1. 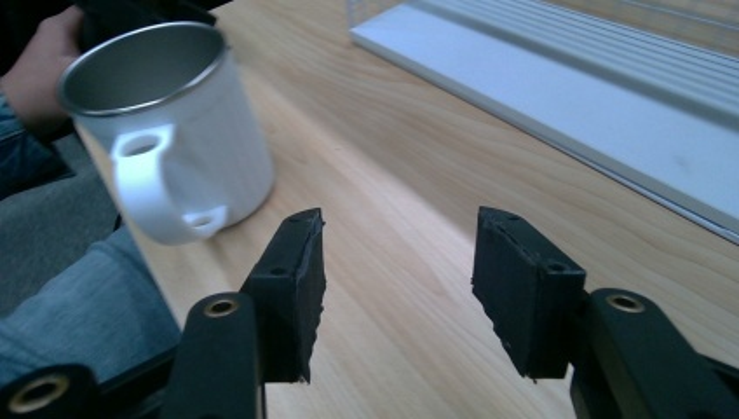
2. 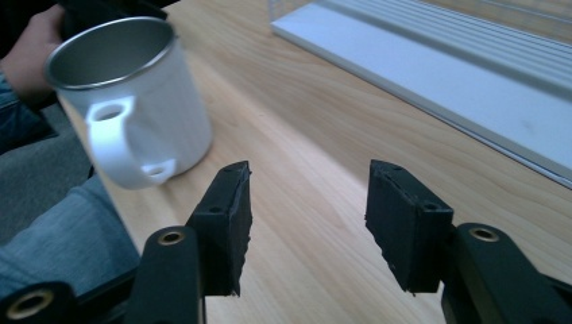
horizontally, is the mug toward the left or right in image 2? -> left
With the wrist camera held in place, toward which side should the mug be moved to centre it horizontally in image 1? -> right
